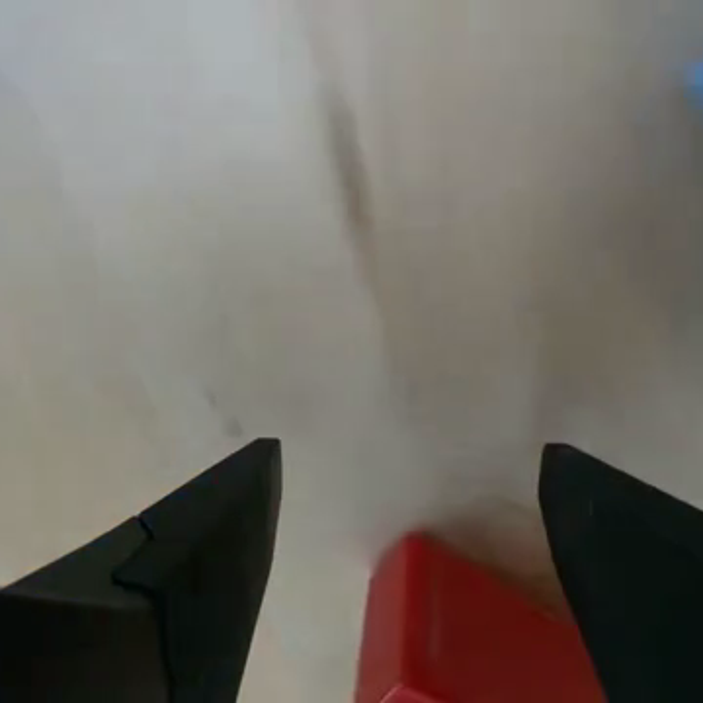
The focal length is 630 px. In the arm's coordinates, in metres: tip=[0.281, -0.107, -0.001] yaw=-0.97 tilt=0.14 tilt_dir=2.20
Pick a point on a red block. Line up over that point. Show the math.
Red block: pixel (463, 645)
Where the gripper would land: (410, 447)
Gap right in the picture ≈ 0.011 m
Gap up in the picture ≈ -0.027 m
Picture right, in the arm's axes = (cos(yaw), sin(yaw)) = (cos(-0.97), sin(-0.97)) = (0.565, -0.825)
Picture up, in the arm's axes = (-sin(yaw), cos(yaw)) = (0.825, 0.565)
Move = gap right × picture right + gap up × picture up = 0.011 × (0.565, -0.825) + (-0.027) × (0.825, 0.565) = (-0.016, -0.024) m
New position = tip + move = (0.281, -0.107) + (-0.016, -0.024) = (0.265, -0.131) m
Length of the move = √((-0.016)² + (-0.024)²) = 0.029 m
Lined up before moving (within 0.02 m)? 0.029 ≥ 0.02, so no
